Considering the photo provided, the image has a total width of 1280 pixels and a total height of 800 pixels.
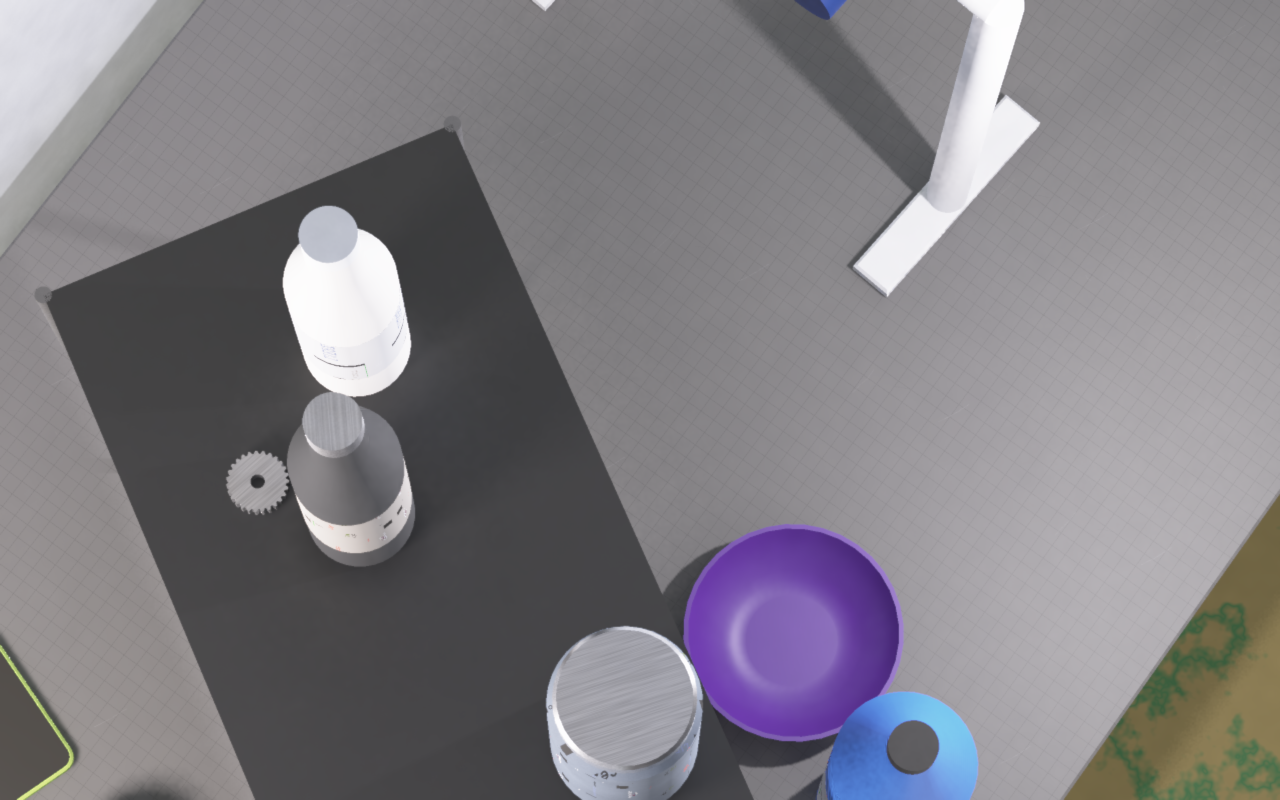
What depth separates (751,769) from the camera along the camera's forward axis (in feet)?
8.892

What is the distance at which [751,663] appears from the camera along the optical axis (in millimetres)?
2722

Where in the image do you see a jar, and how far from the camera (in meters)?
(624, 716), 2.104 meters

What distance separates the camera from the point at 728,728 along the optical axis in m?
2.716

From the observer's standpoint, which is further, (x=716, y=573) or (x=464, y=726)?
(x=716, y=573)

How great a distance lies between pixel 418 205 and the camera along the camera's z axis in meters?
2.321

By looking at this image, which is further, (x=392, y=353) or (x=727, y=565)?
(x=727, y=565)

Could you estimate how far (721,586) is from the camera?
107.03 inches

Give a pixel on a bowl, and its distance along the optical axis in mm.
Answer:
(793,631), 2727 mm

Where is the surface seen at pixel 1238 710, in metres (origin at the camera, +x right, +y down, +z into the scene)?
(0.514, 0.267, 3.546)

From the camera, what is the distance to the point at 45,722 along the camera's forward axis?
2707 millimetres

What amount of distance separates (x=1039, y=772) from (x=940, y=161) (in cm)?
40.6

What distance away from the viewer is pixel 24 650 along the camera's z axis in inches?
107.31

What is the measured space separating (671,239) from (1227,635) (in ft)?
3.156

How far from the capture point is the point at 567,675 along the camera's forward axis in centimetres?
210.8

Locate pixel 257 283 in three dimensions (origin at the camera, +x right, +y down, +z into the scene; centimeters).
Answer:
(-21.4, -6.5, 231.0)

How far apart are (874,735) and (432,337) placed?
0.372 metres

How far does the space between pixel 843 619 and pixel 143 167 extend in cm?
56.5
